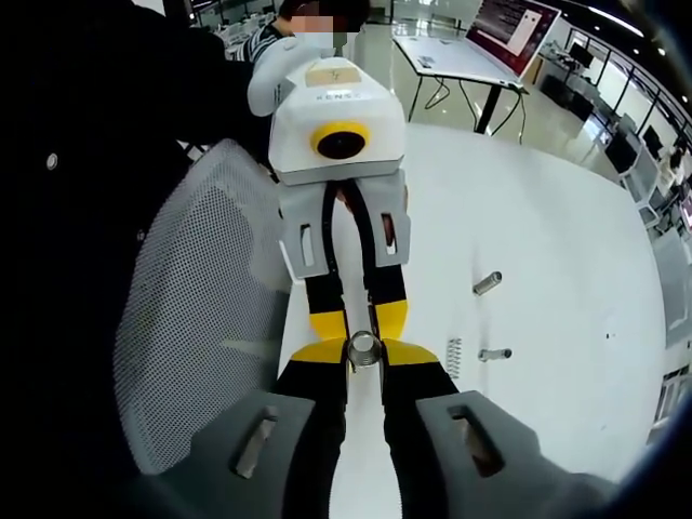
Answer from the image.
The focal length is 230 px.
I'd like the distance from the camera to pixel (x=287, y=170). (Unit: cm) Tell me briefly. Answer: The z-distance from the camera to pixel (x=287, y=170) is 11.2 cm.
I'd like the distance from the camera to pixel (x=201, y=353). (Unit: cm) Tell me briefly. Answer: The z-distance from the camera to pixel (x=201, y=353) is 18.6 cm.
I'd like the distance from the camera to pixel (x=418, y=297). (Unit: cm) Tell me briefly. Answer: The z-distance from the camera to pixel (x=418, y=297) is 28.2 cm.
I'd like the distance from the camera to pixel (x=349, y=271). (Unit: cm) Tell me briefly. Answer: The z-distance from the camera to pixel (x=349, y=271) is 30.2 cm.
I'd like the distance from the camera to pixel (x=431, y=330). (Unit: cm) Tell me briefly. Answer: The z-distance from the camera to pixel (x=431, y=330) is 26.0 cm.
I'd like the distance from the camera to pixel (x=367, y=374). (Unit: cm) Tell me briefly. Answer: The z-distance from the camera to pixel (x=367, y=374) is 23.6 cm.
